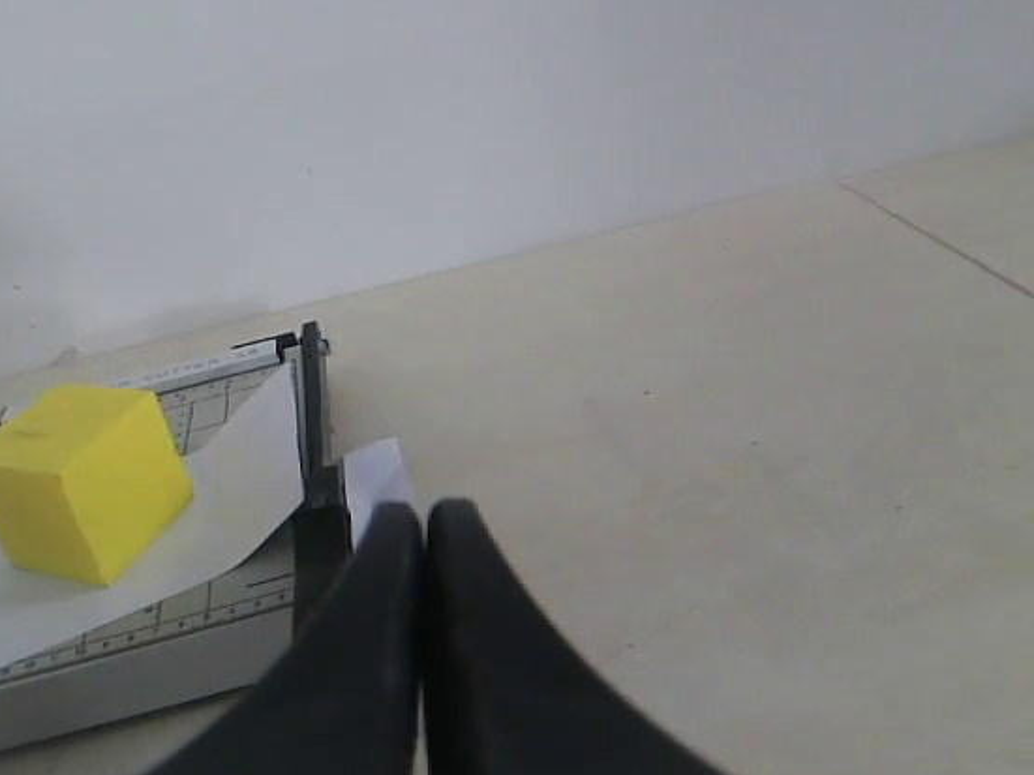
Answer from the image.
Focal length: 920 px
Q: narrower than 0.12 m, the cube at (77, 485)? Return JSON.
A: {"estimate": true}
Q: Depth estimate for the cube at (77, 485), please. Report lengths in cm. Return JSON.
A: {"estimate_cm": 38.5}
